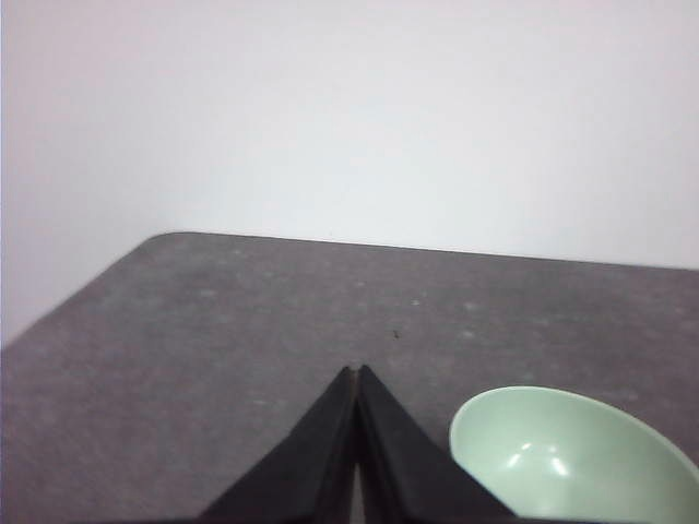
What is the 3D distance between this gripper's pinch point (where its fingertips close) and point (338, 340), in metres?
0.362

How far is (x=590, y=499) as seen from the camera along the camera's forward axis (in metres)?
0.309

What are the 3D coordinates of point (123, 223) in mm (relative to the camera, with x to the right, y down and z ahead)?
(-351, -59, 749)

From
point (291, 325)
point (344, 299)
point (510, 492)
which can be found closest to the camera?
point (510, 492)

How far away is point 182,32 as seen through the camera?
25.83 inches

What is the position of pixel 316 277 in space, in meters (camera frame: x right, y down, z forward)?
(-0.053, 0.019, 0.635)

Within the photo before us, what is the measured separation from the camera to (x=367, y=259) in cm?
71.6

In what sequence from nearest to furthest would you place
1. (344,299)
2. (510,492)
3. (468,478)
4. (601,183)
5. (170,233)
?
(468,478), (510,492), (344,299), (601,183), (170,233)

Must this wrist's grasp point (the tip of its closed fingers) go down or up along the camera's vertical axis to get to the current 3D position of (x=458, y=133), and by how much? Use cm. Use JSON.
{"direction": "up", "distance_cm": 20.8}

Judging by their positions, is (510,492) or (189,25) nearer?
(510,492)

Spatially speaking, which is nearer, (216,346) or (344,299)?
(216,346)

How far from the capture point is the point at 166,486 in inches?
12.01

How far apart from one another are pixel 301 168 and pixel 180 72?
204 mm

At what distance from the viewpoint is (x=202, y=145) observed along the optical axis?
707mm

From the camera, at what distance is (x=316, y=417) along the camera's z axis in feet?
0.313

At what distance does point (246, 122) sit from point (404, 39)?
240 millimetres

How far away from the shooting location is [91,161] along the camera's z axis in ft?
2.354

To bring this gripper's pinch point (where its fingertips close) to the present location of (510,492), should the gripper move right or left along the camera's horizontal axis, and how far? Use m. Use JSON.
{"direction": "right", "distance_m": 0.096}

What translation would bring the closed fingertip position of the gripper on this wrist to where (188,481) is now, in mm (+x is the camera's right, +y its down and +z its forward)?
(-106, 107, 187)

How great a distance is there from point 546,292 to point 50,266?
28.91 inches

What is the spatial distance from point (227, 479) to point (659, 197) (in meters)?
0.673

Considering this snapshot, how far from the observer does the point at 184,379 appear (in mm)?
409

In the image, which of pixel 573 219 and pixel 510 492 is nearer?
pixel 510 492

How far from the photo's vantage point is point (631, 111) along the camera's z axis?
65.8 centimetres

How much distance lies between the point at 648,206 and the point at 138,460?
27.62 inches

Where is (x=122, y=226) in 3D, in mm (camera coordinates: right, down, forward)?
(-354, -55, 750)

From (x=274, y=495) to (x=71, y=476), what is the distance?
1.002ft
